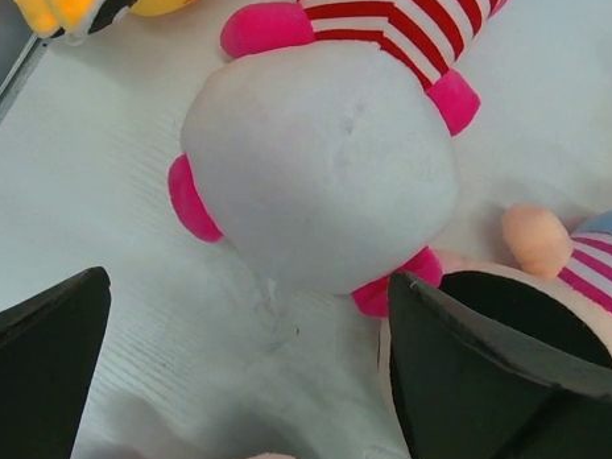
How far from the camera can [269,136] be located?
199 mm

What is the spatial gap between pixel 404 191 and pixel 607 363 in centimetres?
11.0

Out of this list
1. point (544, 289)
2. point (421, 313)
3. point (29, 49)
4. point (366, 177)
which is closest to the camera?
point (421, 313)

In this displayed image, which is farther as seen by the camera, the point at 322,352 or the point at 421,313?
the point at 322,352

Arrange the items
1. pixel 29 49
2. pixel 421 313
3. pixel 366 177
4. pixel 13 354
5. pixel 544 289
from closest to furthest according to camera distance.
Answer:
pixel 13 354
pixel 421 313
pixel 366 177
pixel 544 289
pixel 29 49

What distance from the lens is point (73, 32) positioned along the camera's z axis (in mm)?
192

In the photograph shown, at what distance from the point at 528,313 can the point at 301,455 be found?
0.472ft

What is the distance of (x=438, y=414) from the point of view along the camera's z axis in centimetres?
10.9

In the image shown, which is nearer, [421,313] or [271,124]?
[421,313]

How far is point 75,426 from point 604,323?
0.685 ft

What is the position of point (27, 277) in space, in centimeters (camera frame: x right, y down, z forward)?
(-14.8, 2.6, 26.5)

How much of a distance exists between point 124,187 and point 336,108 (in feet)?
0.437

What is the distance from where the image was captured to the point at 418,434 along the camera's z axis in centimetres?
12.3

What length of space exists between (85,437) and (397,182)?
0.697ft

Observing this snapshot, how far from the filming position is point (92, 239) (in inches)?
10.56

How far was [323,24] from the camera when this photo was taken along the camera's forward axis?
0.725 ft

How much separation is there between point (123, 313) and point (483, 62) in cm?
23.9

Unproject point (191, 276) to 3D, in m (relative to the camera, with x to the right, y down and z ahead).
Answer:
(-0.061, 0.025, 0.275)

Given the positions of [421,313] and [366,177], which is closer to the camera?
[421,313]

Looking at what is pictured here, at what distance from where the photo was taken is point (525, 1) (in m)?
0.293

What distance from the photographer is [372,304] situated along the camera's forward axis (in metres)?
0.236

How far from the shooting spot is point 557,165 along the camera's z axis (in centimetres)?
29.8

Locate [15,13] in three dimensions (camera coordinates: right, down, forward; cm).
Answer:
(-15.1, -11.2, 25.6)
